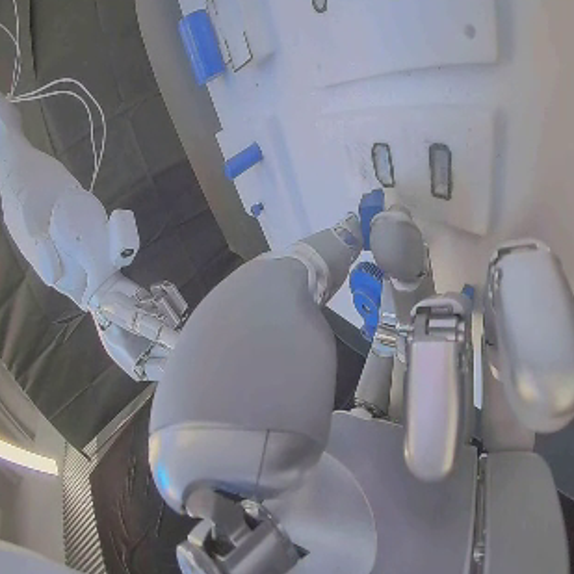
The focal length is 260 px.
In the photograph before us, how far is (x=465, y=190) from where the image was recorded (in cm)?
9.3

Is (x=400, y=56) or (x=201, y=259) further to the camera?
(x=201, y=259)

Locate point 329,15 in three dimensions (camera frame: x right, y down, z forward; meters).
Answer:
(0.016, -0.113, 0.101)

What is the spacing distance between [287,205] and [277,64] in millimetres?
111

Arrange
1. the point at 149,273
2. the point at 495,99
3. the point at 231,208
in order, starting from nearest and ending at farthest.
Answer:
the point at 495,99
the point at 231,208
the point at 149,273

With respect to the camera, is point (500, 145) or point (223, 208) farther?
point (223, 208)

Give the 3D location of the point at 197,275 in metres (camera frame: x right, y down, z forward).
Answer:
(-0.458, -0.043, 1.277)

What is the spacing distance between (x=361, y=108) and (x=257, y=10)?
0.102m

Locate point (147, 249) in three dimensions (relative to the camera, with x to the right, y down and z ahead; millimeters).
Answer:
(-611, -120, 1036)

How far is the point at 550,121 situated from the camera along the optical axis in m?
0.050

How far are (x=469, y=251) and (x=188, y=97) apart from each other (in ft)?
1.511

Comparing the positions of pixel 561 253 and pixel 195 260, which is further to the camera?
pixel 195 260

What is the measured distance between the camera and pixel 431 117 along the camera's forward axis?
0.089 m

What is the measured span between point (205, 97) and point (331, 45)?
289 mm

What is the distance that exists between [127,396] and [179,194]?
2.710 feet

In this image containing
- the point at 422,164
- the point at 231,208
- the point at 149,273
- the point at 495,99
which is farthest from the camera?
the point at 149,273

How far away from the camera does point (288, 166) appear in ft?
0.739

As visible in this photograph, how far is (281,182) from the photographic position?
235mm

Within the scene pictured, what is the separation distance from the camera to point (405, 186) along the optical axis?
12.3 centimetres

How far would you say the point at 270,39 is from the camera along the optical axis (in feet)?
0.498

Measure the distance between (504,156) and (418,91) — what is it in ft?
0.153

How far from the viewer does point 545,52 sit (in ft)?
0.130

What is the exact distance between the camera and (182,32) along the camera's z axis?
198 millimetres
